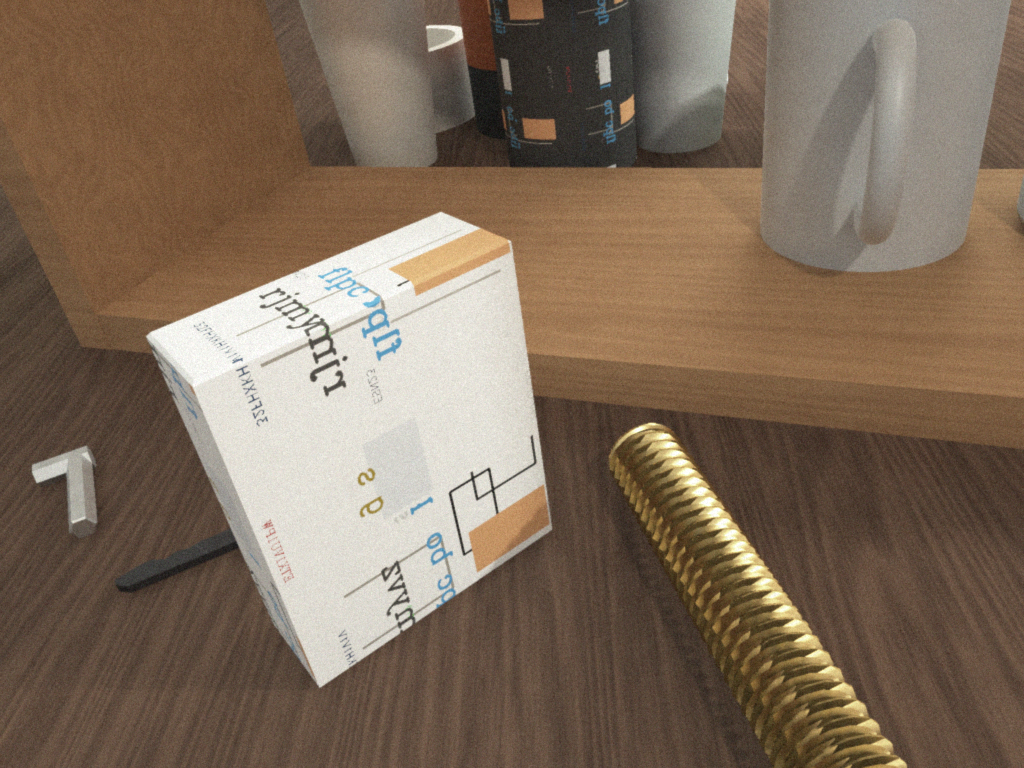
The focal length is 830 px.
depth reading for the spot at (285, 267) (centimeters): 33.9
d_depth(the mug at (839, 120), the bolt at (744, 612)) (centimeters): 9.2
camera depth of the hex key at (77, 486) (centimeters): 25.0
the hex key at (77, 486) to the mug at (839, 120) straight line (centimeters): 25.7
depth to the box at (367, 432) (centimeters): 16.6
